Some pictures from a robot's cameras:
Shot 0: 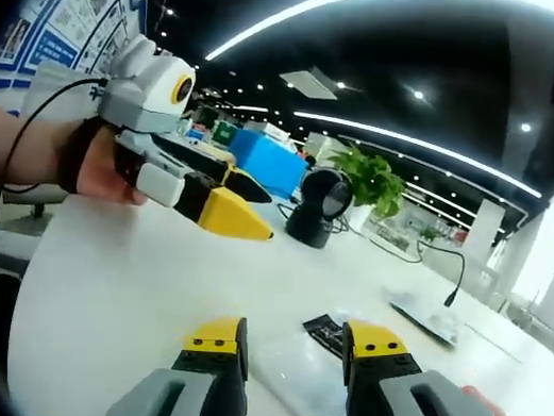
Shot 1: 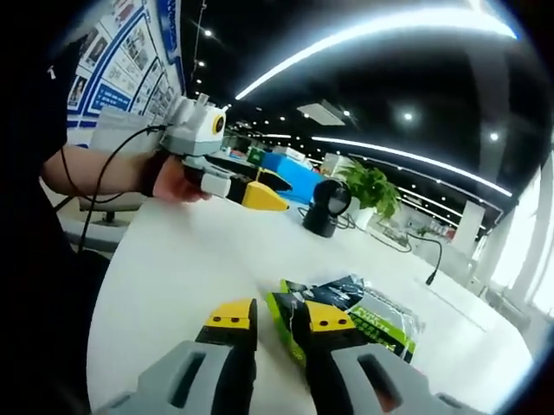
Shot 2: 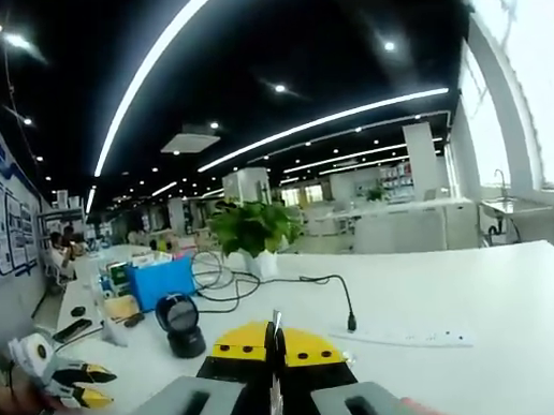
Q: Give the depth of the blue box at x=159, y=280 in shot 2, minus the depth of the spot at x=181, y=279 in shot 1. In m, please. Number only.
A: 0.540
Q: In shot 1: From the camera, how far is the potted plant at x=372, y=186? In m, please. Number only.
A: 0.792
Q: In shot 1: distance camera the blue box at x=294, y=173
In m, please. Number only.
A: 0.716
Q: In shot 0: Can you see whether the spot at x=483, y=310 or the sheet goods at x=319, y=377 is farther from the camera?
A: spot at x=483, y=310
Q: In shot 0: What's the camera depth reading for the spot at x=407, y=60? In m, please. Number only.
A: 2.043
